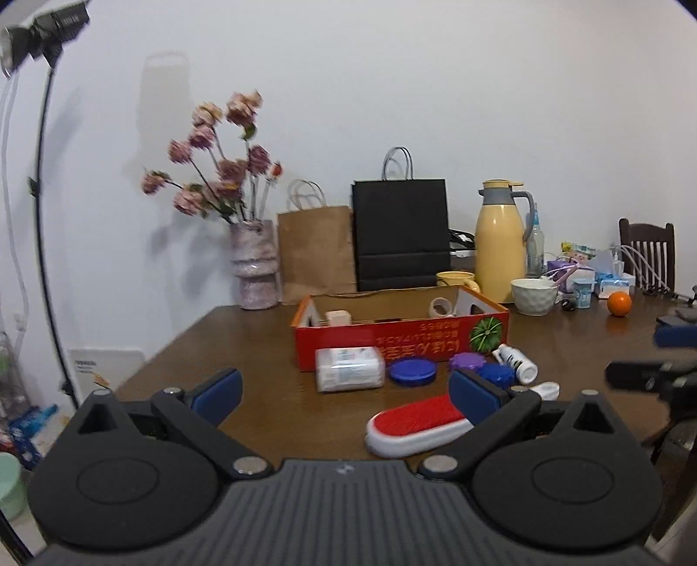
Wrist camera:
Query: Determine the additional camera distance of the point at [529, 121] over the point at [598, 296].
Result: Looks like 18.2 centimetres.
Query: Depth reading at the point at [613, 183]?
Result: The depth is 93.5 centimetres.
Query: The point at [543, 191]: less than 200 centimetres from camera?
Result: Yes.
